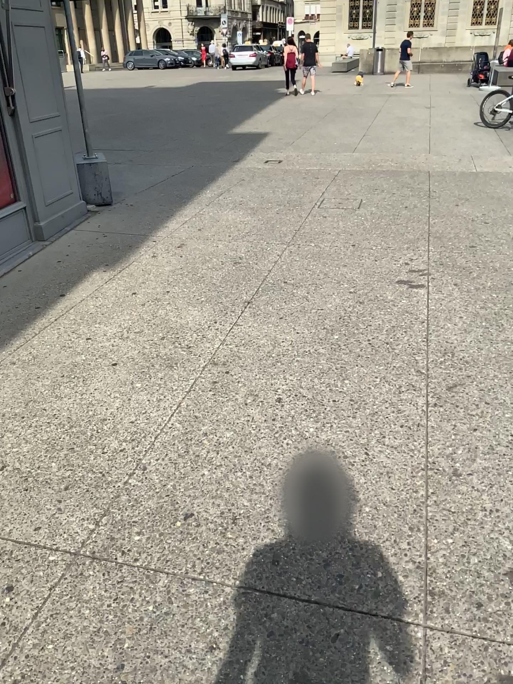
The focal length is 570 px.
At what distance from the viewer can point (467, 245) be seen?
14.6 feet

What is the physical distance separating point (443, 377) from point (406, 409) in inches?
14.0

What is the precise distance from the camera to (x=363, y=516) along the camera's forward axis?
2.01 m

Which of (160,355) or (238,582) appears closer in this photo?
(238,582)

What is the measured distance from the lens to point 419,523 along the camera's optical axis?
1.96 metres

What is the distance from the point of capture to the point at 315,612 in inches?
66.0

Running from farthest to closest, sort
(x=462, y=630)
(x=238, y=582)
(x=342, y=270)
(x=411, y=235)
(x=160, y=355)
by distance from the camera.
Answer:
(x=411, y=235) → (x=342, y=270) → (x=160, y=355) → (x=238, y=582) → (x=462, y=630)

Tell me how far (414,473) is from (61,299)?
2.67 m

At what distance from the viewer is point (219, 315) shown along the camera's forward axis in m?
3.53

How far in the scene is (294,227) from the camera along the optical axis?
4.97 metres

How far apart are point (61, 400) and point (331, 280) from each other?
6.65 feet

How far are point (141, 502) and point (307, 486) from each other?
623 millimetres

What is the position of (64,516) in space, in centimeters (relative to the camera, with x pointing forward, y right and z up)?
(206, -69, -66)

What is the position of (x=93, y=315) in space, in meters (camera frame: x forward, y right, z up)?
(3.60, -1.03, 0.12)

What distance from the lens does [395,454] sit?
7.56 feet

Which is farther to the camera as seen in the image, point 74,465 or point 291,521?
point 74,465

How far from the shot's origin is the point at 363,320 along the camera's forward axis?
3389 mm

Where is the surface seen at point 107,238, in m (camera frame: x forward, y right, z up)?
(4.97, -1.30, 0.85)

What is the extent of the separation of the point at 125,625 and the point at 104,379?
144 centimetres

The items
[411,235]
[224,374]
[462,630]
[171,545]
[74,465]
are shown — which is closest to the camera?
[462,630]

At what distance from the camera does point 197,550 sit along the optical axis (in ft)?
6.22

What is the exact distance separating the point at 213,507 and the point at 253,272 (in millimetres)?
2329

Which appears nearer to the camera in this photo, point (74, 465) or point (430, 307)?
point (74, 465)
